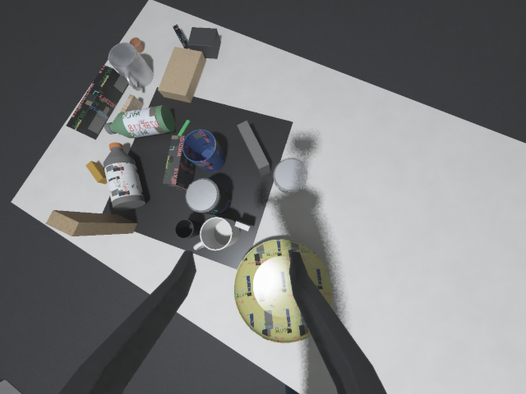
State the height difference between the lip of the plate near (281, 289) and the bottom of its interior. Approximately 24 millimeters.
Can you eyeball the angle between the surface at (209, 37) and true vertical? Approximately 90°.
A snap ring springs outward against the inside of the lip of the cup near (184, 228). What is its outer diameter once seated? Approximately 41 millimeters.
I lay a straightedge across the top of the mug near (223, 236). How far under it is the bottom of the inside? Approximately 81 millimeters.
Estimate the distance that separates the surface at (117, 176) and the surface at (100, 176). Approximately 101 millimeters.
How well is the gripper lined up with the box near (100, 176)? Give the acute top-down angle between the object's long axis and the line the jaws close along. Approximately 48°.
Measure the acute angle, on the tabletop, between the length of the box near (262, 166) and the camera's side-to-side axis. Approximately 64°.
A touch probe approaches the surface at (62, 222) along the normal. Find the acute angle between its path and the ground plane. Approximately 90°.
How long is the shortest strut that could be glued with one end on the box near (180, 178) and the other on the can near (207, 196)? Approximately 43 millimeters.
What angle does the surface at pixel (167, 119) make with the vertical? Approximately 0°.
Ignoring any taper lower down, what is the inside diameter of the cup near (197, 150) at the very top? Approximately 75 millimeters.
